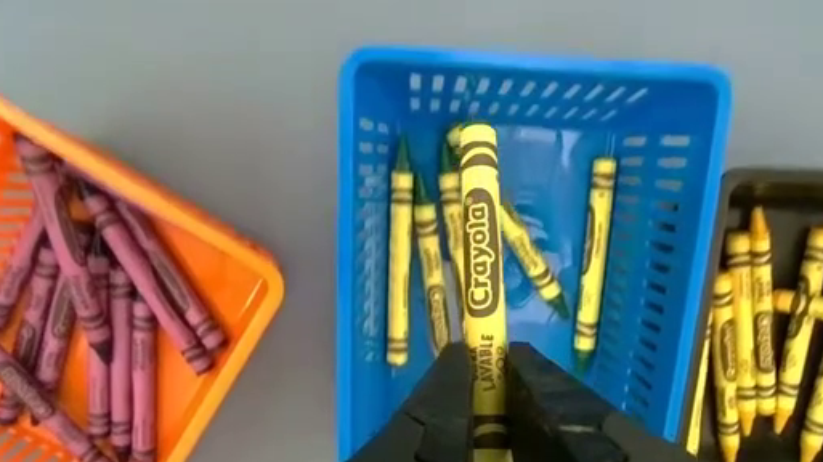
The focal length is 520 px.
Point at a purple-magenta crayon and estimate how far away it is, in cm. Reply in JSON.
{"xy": [116, 235], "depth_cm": 19.2}
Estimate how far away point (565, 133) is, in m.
0.203
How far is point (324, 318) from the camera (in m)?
0.220
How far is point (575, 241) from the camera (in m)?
0.214
